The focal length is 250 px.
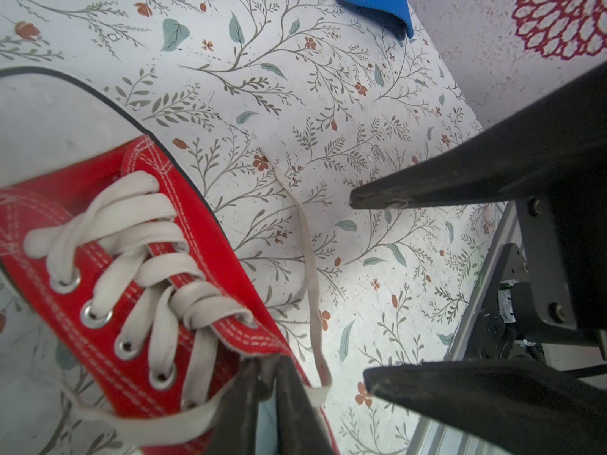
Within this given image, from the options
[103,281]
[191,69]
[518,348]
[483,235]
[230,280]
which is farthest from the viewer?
[483,235]

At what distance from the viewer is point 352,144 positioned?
269 millimetres

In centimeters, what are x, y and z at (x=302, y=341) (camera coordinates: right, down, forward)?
(-0.2, 7.4, 17.8)

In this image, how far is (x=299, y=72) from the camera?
0.824 ft

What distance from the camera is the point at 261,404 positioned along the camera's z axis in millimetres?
71

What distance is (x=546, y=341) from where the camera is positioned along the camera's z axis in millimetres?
327

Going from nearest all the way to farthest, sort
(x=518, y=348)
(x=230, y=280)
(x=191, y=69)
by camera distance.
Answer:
(x=230, y=280), (x=191, y=69), (x=518, y=348)

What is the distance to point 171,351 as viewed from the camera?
8.0cm

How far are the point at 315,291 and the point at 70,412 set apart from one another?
149 mm

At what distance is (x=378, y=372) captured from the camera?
0.10 meters

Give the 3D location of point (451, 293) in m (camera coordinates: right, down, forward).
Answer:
(0.158, 0.067, 0.297)

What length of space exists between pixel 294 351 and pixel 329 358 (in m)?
0.03

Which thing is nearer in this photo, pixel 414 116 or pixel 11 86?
pixel 11 86

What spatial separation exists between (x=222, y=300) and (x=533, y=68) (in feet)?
2.04

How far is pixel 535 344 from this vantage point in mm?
335

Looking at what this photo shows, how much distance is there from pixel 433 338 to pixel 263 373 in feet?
0.76

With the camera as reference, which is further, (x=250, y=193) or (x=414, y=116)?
(x=414, y=116)

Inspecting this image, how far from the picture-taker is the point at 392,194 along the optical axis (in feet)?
0.30

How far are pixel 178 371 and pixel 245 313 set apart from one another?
0.03m

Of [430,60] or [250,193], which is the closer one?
[250,193]

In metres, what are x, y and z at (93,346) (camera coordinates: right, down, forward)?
(-0.068, 0.037, 0.076)

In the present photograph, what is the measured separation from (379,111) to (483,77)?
1.109ft

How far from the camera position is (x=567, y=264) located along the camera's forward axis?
98 mm
